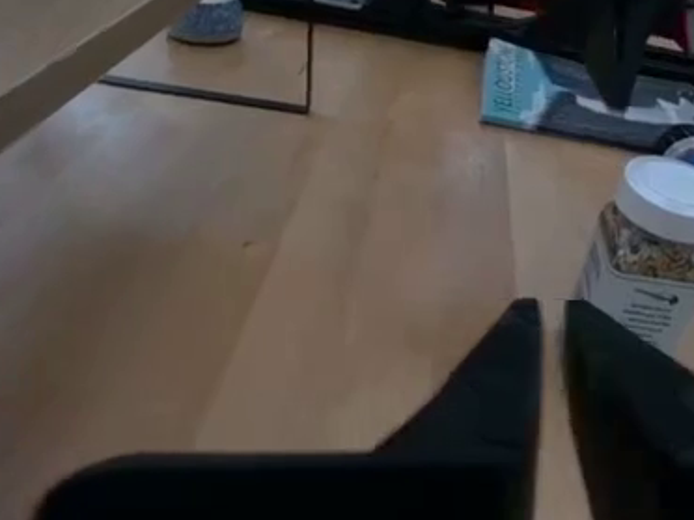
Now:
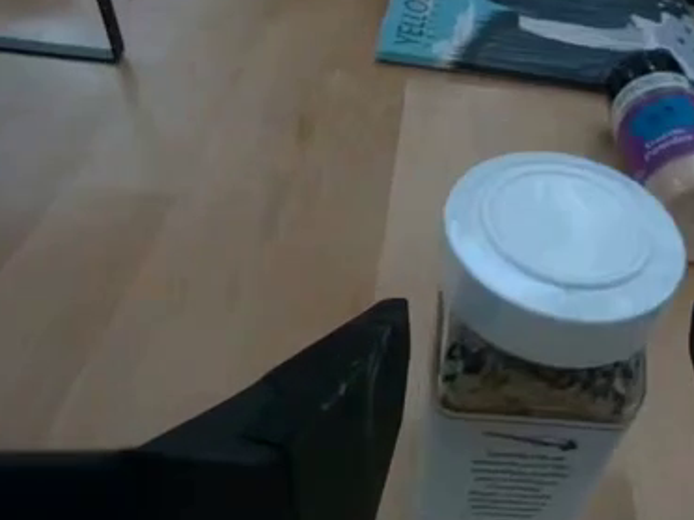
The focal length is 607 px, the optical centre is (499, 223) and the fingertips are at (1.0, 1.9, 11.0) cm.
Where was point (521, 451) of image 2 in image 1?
[648, 304]
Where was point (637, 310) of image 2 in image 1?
out of view
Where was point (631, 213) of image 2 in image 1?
out of view
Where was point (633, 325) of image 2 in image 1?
out of view
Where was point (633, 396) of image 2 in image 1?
out of view
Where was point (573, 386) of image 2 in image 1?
[681, 261]
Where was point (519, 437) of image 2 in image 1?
[650, 292]
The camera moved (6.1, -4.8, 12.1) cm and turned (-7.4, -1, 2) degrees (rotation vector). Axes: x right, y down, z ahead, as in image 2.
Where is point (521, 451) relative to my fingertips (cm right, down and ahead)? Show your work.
Same point in image 1: (648, 304)
Lens distortion: small
With the camera's turn undone = (648, 304) rotated by (7.4, 1, -2) degrees = (659, 220)
Disparity in y = 220 - 451 = -231 px
Pixels from centre = 220 - 223 = -3 px
Depth = (focal length * move down - pixels from centre * move ahead) / disparity = (607 * (-4.8) - (-3) * 12.1) / (-231) = (-2913.6 - (-36.3)) / (-231) = -2877.3 / (-231) = 12.5 cm
Right of the camera = (x - centre x) * depth / focal length = (521 - 499) * 12.5 / 607 = 0.5 cm
Down from the camera = (y - centre y) * depth / focal length = (451 - 223) * 12.5 / 607 = 4.7 cm
Offset = (right, down, depth) - fingertips = (0.5, 4.7, 12.5) - (1.0, 1.9, 11.0) = (-0.5, 2.8, 1.5) cm
Would the fingertips close on that exact spot? no
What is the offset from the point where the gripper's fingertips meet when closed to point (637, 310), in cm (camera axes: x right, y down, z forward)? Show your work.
Same point in image 1: out of view, so can't triangulate
Estimated depth: about 9.8 cm
Right of the camera = (x - centre x) * depth / focal length = (637 - 499) * 9.8 / 607 = 2.2 cm
Down from the camera = (y - centre y) * depth / focal length = (310 - 223) * 9.8 / 607 = 1.4 cm
Offset = (right, down, depth) - fingertips = (2.2, 1.4, 9.8) - (1.0, 1.9, 11.0) = (1.2, -0.5, -1.2) cm
Would the fingertips close on that exact spot? yes
